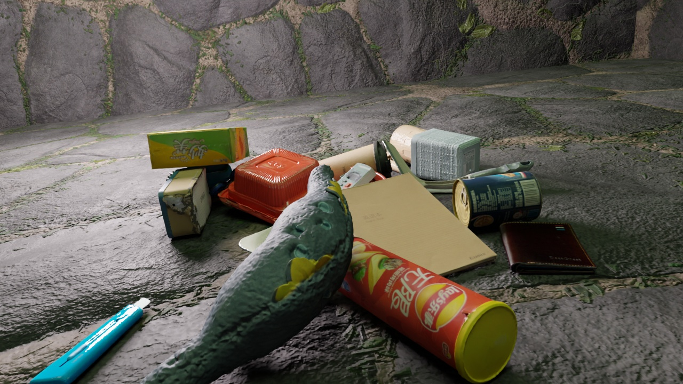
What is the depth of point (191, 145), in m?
0.965
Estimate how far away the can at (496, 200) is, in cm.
72.7
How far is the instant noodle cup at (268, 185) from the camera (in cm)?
88.7
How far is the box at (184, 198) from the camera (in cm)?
87.1
